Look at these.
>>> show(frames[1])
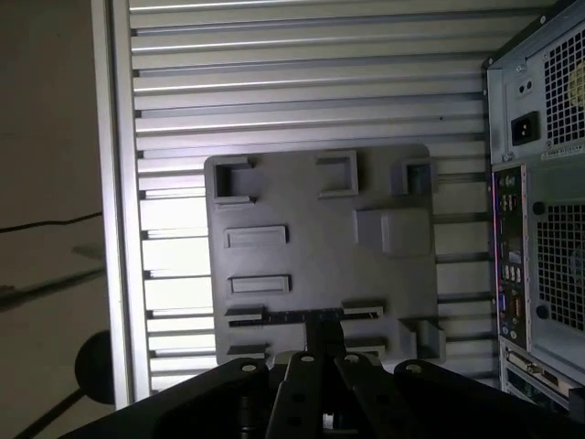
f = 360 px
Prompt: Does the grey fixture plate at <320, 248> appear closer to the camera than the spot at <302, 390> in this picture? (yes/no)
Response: no

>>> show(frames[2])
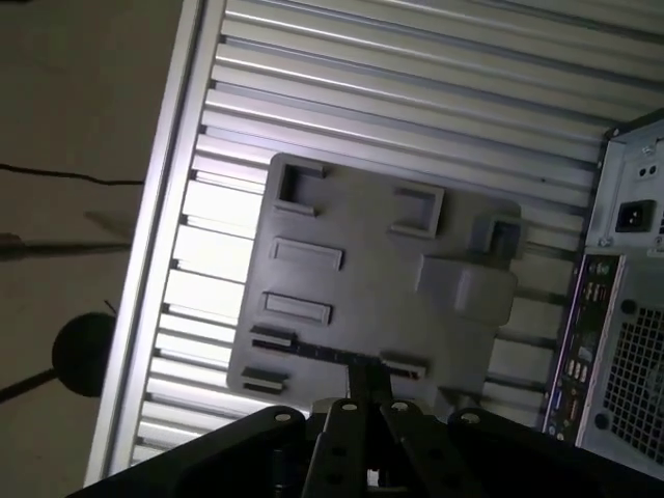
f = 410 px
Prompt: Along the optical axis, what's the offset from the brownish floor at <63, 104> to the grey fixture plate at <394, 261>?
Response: -821mm

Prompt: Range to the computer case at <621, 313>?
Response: 286mm

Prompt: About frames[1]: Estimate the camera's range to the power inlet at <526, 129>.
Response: 311mm

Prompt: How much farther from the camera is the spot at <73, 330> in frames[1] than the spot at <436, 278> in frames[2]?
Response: 911mm

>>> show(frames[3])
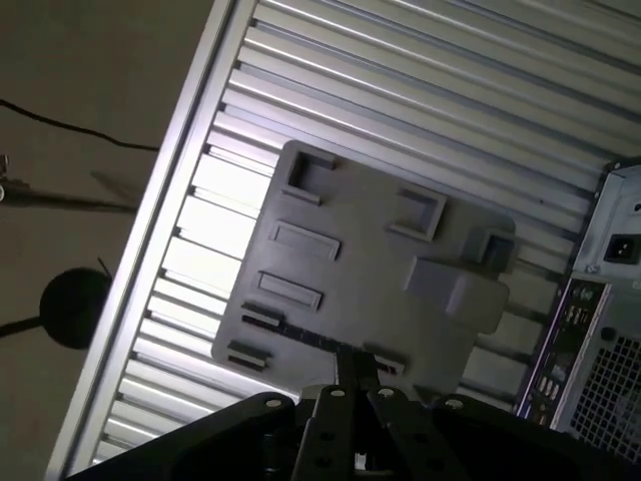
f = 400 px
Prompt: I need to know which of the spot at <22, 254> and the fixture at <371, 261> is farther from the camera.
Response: the spot at <22, 254>

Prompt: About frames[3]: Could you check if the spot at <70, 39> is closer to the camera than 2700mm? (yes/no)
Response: yes

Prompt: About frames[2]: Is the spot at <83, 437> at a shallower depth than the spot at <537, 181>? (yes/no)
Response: no

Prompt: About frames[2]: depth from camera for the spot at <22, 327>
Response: 1181mm

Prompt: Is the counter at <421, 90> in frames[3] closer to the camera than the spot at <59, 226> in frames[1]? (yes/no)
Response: yes

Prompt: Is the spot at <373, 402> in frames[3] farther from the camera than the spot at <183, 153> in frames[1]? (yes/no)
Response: no

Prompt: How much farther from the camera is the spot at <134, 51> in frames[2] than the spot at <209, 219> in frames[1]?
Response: 807mm

